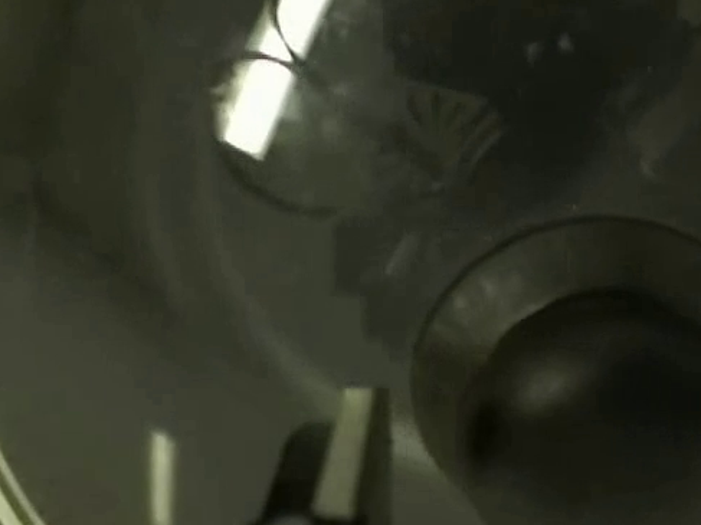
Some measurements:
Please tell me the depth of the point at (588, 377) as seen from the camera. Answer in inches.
The camera is separated from the point at (588, 377) by 6.0 in.

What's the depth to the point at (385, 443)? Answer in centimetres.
The point at (385, 443) appears at a camera distance of 14.0 cm.

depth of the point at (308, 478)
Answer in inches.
The range from the camera to the point at (308, 478) is 5.2 in.

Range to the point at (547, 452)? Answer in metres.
From the viewpoint of this photo, the point at (547, 452) is 0.154 m away.

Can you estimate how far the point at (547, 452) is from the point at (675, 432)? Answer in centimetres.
The segment joining the point at (675, 432) and the point at (547, 452) has a length of 1.9 cm.

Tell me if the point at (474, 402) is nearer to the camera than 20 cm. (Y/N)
Y

